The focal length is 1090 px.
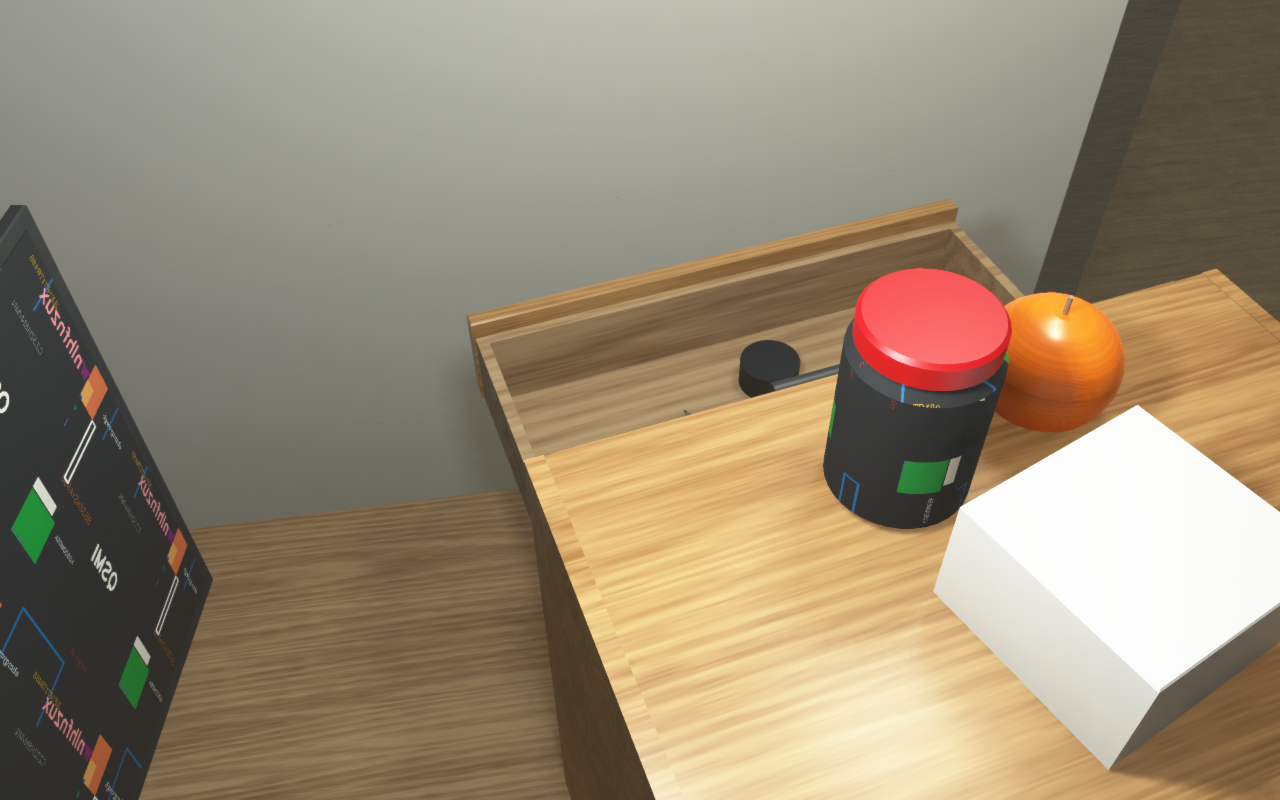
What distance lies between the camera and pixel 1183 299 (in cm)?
61.4

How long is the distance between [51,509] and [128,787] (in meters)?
0.190

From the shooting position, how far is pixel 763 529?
19.85 inches

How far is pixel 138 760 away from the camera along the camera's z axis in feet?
2.142

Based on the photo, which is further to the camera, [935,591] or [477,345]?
[477,345]

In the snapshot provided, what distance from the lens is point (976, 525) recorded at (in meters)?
0.432

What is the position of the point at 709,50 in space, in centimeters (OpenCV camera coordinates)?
(6.5, -32.9, 103.2)

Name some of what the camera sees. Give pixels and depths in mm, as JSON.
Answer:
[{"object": "cap", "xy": [766, 366], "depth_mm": 788}]

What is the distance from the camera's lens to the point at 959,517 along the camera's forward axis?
440mm

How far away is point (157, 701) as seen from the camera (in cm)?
67.8

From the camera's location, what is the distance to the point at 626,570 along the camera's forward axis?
0.489 meters

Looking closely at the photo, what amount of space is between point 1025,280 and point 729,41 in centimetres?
51.0

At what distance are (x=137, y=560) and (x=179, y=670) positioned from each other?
0.326 feet

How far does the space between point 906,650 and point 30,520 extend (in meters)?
0.423

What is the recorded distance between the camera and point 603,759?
538mm

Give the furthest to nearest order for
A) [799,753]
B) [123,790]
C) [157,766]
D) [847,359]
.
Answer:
[157,766], [123,790], [847,359], [799,753]

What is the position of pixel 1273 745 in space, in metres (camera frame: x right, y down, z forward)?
(0.248, 0.135, 0.428)

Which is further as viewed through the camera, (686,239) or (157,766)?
(686,239)
